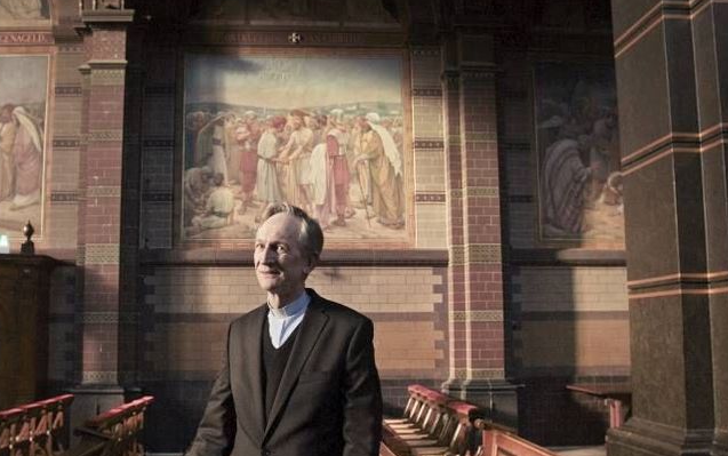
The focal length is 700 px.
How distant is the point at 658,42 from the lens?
14.0 feet

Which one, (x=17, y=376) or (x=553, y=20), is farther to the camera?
(x=553, y=20)

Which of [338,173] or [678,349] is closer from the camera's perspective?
[678,349]

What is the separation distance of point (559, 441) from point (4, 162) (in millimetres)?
8977

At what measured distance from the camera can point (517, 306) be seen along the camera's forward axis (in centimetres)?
1038

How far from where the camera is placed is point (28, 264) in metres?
9.08

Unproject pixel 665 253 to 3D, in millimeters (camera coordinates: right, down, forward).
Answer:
(1705, 148, 4107)

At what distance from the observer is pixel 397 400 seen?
9993 mm

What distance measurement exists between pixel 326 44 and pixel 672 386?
8.02 meters

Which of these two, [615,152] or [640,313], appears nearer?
[640,313]

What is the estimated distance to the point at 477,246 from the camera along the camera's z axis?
1016 cm

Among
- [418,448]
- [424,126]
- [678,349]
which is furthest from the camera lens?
[424,126]

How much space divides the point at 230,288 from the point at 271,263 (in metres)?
8.04

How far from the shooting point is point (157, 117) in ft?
33.3

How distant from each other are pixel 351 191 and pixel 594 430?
4.94 m

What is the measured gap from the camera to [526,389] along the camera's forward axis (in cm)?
1019

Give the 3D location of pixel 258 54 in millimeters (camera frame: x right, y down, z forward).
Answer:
(-1606, -2625, 10605)

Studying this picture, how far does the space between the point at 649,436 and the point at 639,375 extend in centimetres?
38

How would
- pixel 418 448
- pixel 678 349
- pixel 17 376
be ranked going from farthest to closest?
1. pixel 17 376
2. pixel 418 448
3. pixel 678 349

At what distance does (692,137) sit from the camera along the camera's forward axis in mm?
4074

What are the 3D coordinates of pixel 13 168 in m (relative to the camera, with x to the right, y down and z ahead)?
(-5.08, -0.86, 9.79)

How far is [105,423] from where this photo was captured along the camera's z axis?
636 centimetres

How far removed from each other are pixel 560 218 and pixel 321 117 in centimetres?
390
